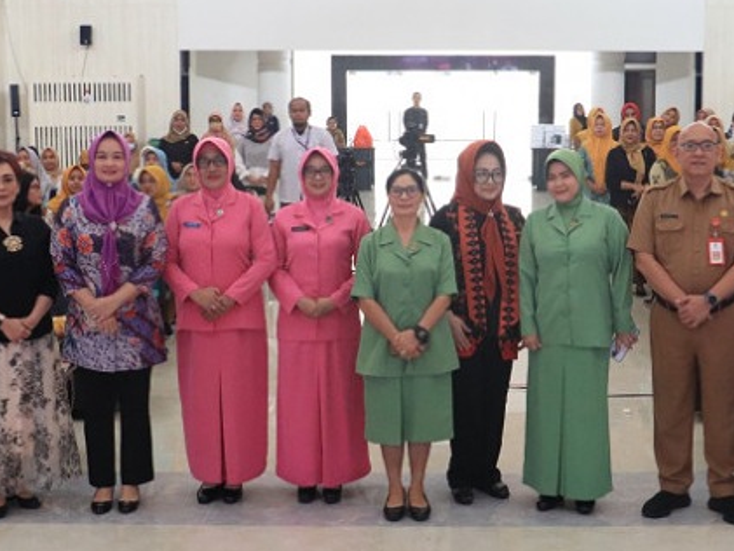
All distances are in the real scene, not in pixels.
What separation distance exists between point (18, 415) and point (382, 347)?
143 centimetres

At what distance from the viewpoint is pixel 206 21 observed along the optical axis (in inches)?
609

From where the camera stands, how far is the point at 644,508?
5.31 metres

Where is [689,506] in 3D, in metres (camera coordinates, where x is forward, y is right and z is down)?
(5.39, 1.29, 0.92)

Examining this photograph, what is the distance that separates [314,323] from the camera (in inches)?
214

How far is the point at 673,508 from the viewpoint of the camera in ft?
17.5

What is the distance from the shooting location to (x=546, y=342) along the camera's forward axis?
17.3ft

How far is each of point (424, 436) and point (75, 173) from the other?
4689mm

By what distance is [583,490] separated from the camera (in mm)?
5279

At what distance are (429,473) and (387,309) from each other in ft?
3.57

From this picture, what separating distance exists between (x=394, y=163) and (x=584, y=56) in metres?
3.45

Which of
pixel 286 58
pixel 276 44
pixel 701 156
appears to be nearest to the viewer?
pixel 701 156

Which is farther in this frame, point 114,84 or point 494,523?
point 114,84

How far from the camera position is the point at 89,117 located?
1583 cm

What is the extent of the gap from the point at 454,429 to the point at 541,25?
403 inches

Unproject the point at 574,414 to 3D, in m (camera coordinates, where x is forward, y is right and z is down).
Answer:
(5.29, 0.81, 0.54)

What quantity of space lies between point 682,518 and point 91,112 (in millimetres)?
11750

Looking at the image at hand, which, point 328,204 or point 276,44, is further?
point 276,44

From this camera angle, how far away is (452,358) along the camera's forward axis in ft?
17.5

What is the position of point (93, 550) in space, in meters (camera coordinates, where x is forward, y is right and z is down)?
(5.06, -0.98, 0.99)

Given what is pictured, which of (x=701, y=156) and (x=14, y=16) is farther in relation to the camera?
(x=14, y=16)

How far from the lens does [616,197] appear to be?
34.9 feet

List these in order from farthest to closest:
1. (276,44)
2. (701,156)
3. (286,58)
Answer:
(286,58) → (276,44) → (701,156)
